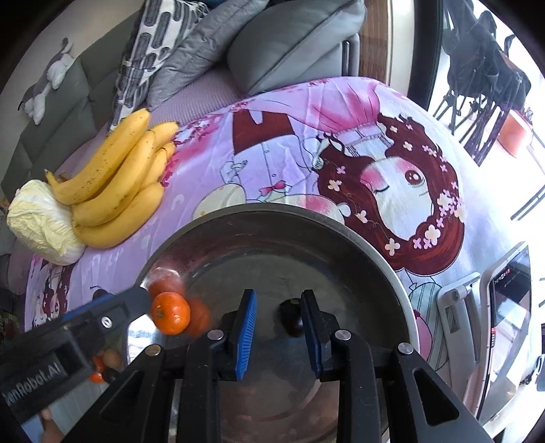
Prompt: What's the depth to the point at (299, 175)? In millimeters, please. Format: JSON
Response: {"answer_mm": 201}

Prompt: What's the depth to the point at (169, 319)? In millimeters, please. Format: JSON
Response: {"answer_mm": 145}

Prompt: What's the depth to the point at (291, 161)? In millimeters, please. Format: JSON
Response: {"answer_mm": 214}

